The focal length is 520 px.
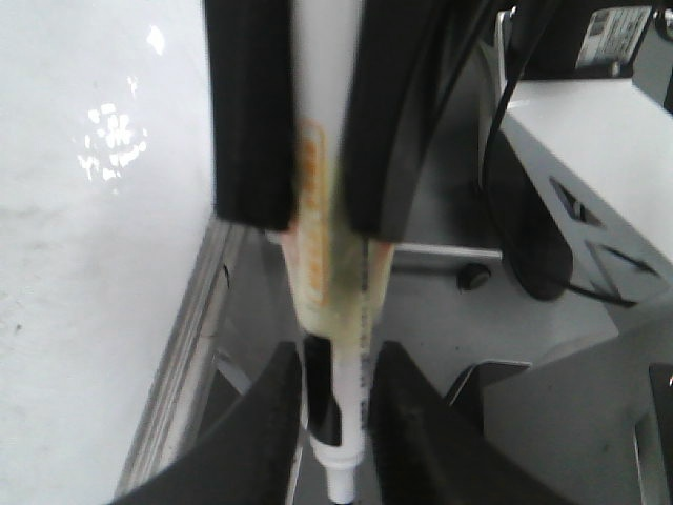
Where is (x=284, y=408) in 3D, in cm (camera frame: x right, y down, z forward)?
(-1.0, 3.5, 10.2)

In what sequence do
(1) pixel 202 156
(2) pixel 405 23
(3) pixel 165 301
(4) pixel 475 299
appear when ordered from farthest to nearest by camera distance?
(4) pixel 475 299
(1) pixel 202 156
(3) pixel 165 301
(2) pixel 405 23

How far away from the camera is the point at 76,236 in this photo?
8.25 inches

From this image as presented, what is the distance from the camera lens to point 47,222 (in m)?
0.20

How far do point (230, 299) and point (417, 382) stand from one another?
0.512 feet

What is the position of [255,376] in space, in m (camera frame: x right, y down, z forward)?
(-0.015, 0.026, 0.093)

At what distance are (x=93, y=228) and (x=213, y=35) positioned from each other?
0.15 m

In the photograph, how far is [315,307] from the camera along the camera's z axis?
0.11m

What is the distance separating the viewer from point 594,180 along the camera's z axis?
1.395 feet

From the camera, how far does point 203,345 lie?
0.23m

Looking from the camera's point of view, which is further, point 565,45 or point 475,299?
point 475,299

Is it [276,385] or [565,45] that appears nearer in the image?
[276,385]

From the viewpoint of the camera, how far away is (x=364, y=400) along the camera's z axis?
0.405 ft

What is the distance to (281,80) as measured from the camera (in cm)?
9.2

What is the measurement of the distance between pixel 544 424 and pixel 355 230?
649 millimetres

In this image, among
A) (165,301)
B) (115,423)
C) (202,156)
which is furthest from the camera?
(202,156)

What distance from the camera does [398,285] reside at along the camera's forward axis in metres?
1.25

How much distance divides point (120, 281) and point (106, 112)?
7.9 cm

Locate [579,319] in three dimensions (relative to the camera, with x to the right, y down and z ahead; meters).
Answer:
(0.549, 0.198, 1.182)

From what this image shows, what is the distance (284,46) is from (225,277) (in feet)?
0.55

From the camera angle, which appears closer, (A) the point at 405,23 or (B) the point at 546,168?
(A) the point at 405,23

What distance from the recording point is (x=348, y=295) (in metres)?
0.11

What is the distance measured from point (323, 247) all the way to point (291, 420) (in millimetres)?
38
